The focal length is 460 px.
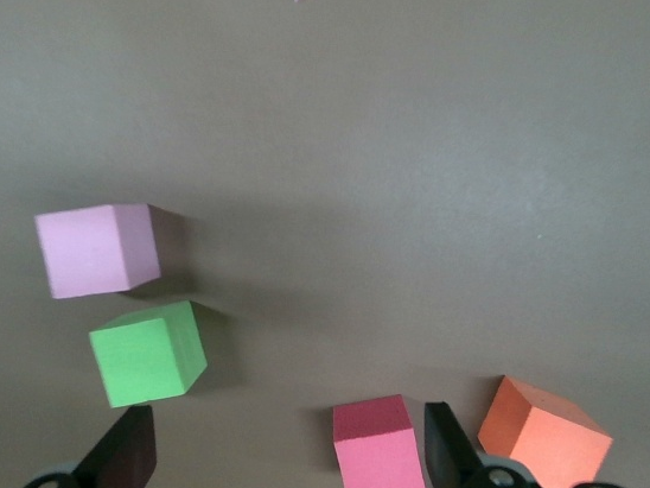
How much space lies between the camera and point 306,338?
1.274ft

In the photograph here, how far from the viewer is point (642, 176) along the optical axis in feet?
1.183

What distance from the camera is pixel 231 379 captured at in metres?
0.396

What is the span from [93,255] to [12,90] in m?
0.173

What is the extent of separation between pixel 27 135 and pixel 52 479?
1.204 feet

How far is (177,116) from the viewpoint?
1.227 ft

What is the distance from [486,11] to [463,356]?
27.6 centimetres

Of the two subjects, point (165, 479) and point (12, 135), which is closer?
point (12, 135)

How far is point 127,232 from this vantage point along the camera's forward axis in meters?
0.344

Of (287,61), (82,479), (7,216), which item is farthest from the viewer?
(7,216)

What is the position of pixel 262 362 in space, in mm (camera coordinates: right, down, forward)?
(-53, 102, 393)

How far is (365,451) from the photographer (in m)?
0.337

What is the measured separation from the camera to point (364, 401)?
15.38 inches

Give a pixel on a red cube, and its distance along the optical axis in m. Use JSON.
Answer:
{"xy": [377, 451], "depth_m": 0.337}

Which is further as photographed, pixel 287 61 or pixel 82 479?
pixel 287 61

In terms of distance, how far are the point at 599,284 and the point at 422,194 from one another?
16.1 centimetres

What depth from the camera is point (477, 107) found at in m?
0.361

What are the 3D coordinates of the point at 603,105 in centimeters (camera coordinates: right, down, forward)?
(21.7, -10.8, 35.6)
